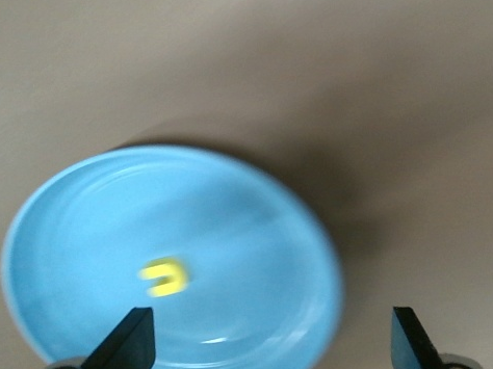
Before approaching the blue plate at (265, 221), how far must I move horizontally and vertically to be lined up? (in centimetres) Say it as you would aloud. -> left one centimetre and up two centimetres
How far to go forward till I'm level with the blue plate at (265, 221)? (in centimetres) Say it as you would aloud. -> eight centimetres
